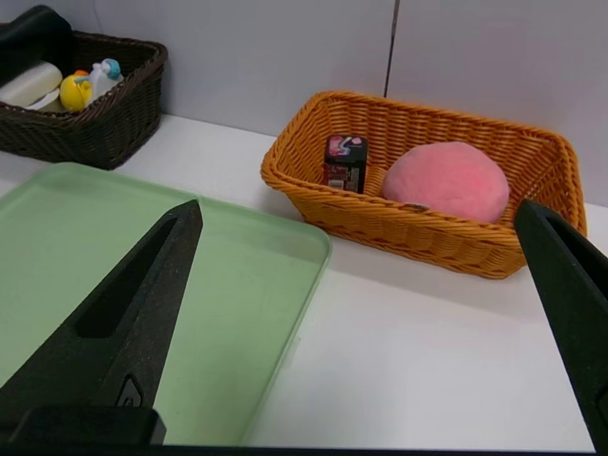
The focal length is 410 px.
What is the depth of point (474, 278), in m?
0.412
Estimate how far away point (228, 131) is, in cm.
59.5
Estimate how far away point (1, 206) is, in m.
0.462
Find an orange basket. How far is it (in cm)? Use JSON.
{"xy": [474, 247], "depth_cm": 36.3}
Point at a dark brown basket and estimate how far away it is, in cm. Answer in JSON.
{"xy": [94, 137], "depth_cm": 46.7}
